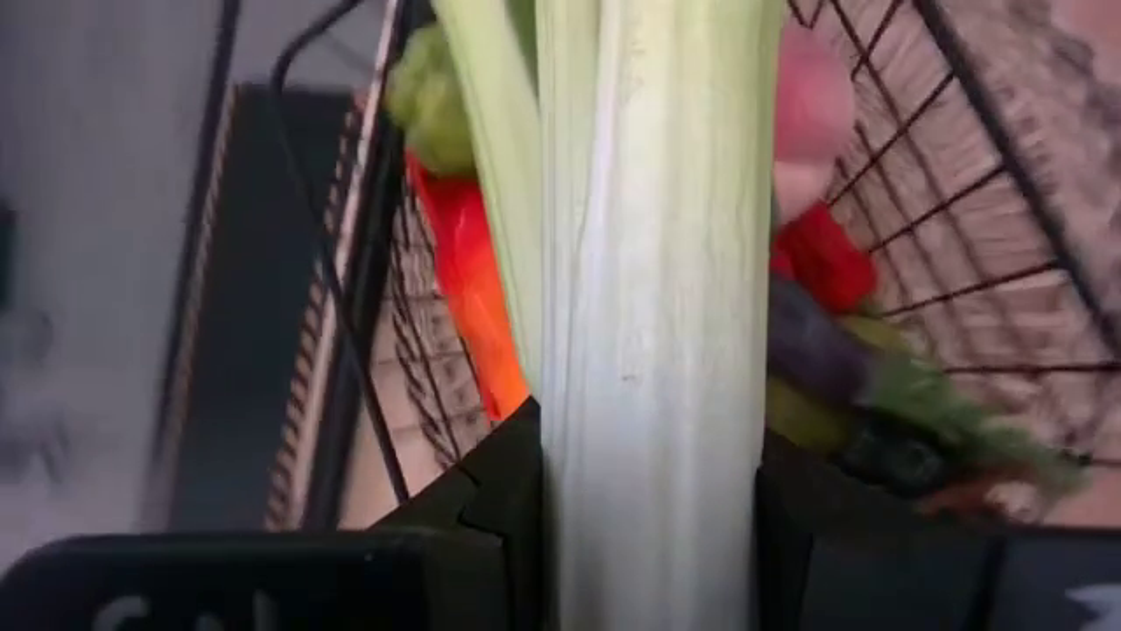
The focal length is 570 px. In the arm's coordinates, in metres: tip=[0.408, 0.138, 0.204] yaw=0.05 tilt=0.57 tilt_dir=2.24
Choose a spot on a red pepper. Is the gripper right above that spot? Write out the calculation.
Red pepper: pixel (818, 260)
Spot straight below the gripper: (618, 420)
Error right in the picture ≈ 0.047 m
Error up in the picture ≈ 0.058 m
Picture right, in the arm's axes = (cos(yaw), sin(yaw)) = (cos(0.05), sin(0.05)) = (0.999, 0.050)
Picture up, in the arm's axes = (-sin(yaw), cos(yaw)) = (-0.050, 0.999)
Move = error right × picture right + error up × picture up = 0.047 × (0.999, 0.050) + 0.058 × (-0.050, 0.999) = (0.044, 0.060) m
Target = tip + move = (0.408, 0.138) + (0.044, 0.060) = (0.452, 0.198) m
Length of the move = √(0.044² + 0.060²) = 0.074 m
Lined up (within 0.02 m)? 0.074 ≥ 0.02, so no
